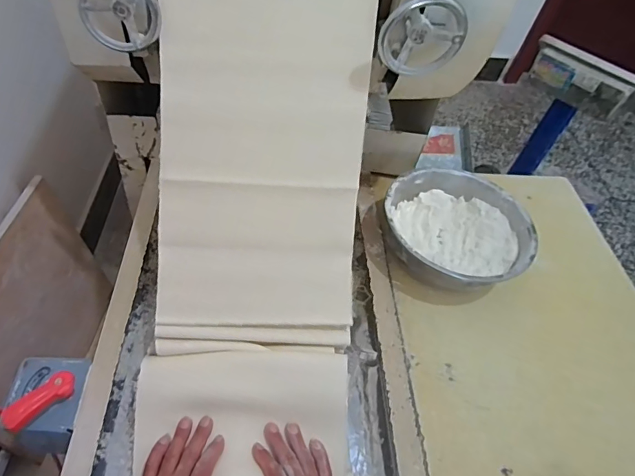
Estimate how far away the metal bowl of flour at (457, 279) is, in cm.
69.3
